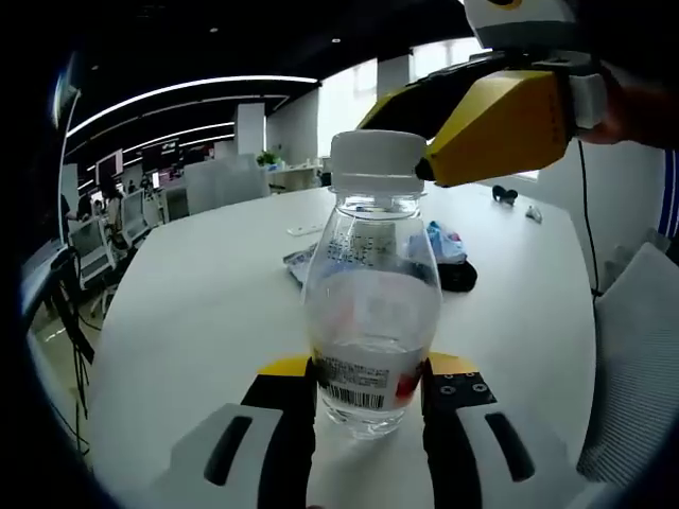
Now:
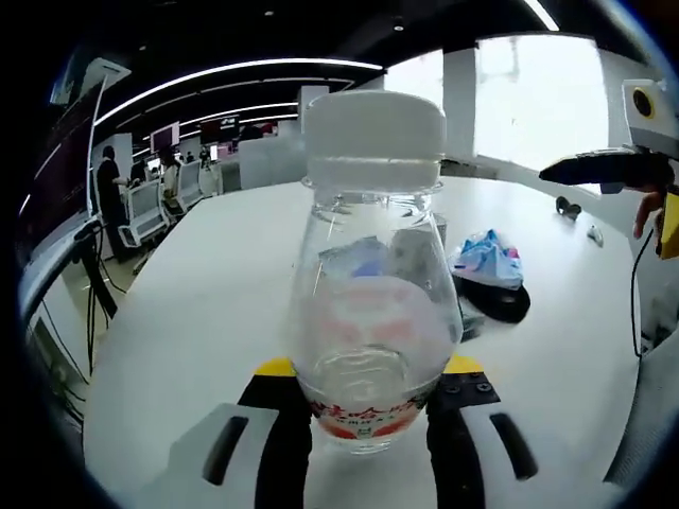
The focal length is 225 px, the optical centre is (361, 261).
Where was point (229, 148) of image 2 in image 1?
[170, 175]
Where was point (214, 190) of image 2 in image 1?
[159, 219]
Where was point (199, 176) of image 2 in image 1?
[143, 206]
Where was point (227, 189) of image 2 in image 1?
[174, 216]
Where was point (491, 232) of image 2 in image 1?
[433, 223]
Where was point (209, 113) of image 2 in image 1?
[150, 139]
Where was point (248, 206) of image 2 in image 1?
[202, 229]
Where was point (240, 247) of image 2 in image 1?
[206, 266]
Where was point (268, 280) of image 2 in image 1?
[243, 290]
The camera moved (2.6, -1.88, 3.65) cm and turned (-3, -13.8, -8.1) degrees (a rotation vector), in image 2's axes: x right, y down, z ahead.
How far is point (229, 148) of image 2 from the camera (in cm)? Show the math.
Same point in image 1: (170, 175)
Lens distortion: too large to triangulate
Estimated depth ≈ 253.4 cm
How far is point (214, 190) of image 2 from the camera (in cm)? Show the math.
Same point in image 1: (159, 219)
Lens distortion: too large to triangulate
Estimated depth ≈ 240.9 cm
